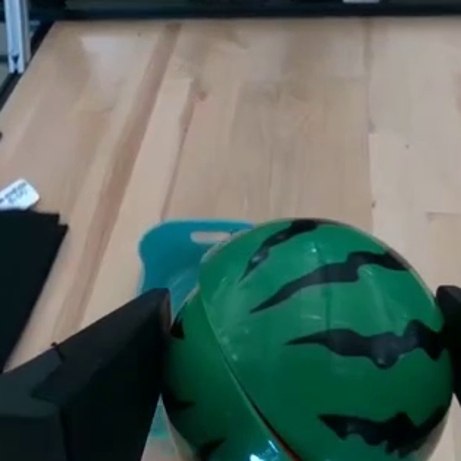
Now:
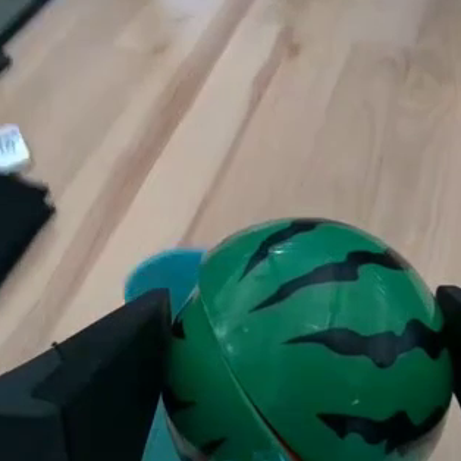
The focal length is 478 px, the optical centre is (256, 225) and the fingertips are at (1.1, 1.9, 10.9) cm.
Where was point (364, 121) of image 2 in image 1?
[256, 135]
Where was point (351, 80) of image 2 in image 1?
[244, 109]
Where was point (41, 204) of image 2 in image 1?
[57, 225]
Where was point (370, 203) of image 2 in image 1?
[268, 186]
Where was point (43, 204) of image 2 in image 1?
[58, 225]
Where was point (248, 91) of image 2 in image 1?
[177, 128]
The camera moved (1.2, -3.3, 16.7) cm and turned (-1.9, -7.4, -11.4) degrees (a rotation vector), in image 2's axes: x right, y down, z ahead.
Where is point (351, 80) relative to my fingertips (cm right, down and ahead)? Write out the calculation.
Same point in image 1: (244, 109)
Lens distortion: small
Corrected for the turn = (244, 109) rotated by (1.9, 7.4, 11.4) degrees = (331, 97)
Disparity in x = 331 - 351 = -20 px
Pixels from centre = 331 - 256 = 75 px
Depth = (focal length · move right - pixels from centre · move ahead) / disparity = (478 · 1.2 - 75 · 16.7) / (-20) = (573.6 - 1252.5) / (-20) = -678.9 / (-20) = 33.9 cm
Right of the camera = (x - centre x) · depth / focal length = (351 - 256) · 33.9 / 478 = 6.7 cm
Down from the camera = (y - centre y) · depth / focal length = (80 - 225) · 33.9 / 478 = -10.3 cm
Offset = (right, down, depth) - fingertips = (6.7, -10.3, 33.9) - (1.1, 1.9, 10.9) = (5.6, -12.2, 23.0) cm
Would closing now pinch that exact spot? no
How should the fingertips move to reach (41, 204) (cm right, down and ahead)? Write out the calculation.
Same point in image 1: (57, 225)
Lens distortion: small
Corrected for the turn = (57, 225) rotated by (1.9, 7.4, 11.4) degrees = (131, 178)
Disparity in x = 131 - 41 = 90 px
Pixels from centre = 131 - 256 = -125 px
Depth = (focal length · move right - pixels from centre · move ahead) / disparity = (478 · 1.2 - (-125) · 16.7) / 90 = (573.6 - (-2087.5)) / 90 = 2661.1 / 90 = 29.6 cm
Right of the camera = (x - centre x) · depth / focal length = (41 - 256) · 29.6 / 478 = -13.3 cm
Down from the camera = (y - centre y) · depth / focal length = (204 - 225) · 29.6 / 478 = -1.3 cm
Offset = (right, down, depth) - fingertips = (-13.3, -1.3, 29.6) - (1.1, 1.9, 10.9) = (-14.4, -3.2, 18.7) cm
Would closing now pinch that exact spot? no
